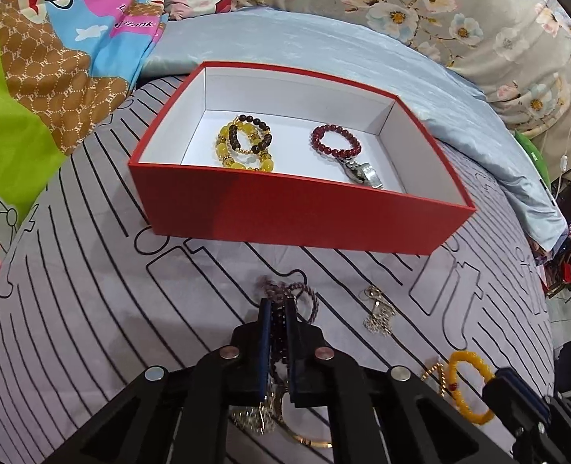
> How far is pixel (449, 168) from me, looking through this camera (inches)?
~6.7 inches
> If I'm looking through this camera, how far away is pixel (297, 374) (inches)?
~2.7 inches
> how far behind pixel (269, 301), depth-wise, is pixel (478, 217) (inches)?
~5.2 inches
> Out of pixel (308, 103) and pixel (161, 363), which is closer in?
Pixel (161, 363)
> Pixel (80, 279) is how far from the camera (inches)?
~4.8 inches
